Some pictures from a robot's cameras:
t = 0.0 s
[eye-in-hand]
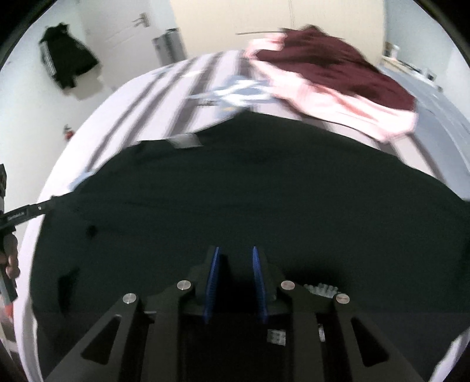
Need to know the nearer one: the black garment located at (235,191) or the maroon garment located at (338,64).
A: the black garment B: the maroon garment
A
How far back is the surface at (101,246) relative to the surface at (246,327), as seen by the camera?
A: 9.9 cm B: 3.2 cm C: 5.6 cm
C
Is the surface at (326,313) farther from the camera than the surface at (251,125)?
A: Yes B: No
B
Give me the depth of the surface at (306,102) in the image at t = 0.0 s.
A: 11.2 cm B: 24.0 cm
B
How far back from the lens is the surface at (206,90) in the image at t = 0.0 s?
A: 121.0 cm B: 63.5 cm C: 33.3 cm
C
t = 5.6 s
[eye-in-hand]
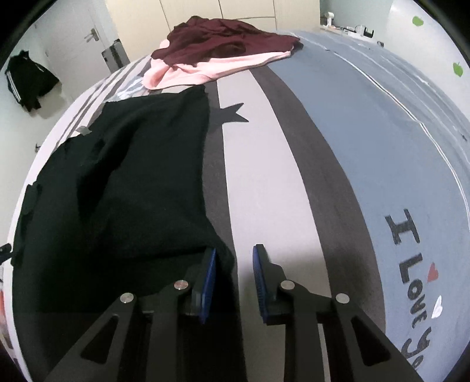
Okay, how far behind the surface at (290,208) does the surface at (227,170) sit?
2.5 cm
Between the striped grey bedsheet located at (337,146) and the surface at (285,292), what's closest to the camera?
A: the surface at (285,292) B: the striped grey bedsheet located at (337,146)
A
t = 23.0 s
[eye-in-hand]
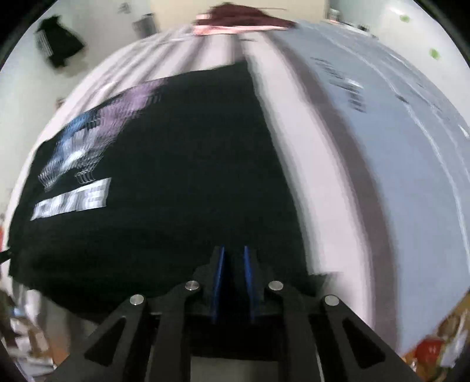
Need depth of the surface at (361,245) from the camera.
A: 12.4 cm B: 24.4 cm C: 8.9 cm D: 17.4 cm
A
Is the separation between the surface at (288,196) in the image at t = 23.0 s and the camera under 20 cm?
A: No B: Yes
B
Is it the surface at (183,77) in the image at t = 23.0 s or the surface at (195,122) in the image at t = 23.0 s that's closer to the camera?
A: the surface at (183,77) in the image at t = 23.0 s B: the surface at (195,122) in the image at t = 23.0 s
B
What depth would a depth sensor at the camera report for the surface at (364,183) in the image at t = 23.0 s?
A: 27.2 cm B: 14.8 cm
B
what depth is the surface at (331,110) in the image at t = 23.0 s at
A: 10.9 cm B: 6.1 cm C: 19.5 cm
C
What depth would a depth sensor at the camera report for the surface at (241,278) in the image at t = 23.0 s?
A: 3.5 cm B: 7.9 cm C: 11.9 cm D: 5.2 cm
C
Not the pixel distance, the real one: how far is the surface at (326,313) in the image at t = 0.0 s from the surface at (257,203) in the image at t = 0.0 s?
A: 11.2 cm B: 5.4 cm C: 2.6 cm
A
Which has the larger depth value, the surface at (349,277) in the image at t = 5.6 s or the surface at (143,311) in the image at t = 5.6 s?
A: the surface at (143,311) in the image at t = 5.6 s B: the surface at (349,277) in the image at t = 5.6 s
B
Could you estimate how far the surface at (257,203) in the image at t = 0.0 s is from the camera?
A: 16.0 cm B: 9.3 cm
A
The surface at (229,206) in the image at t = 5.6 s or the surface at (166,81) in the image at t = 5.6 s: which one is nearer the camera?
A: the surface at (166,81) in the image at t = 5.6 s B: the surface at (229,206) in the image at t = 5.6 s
B
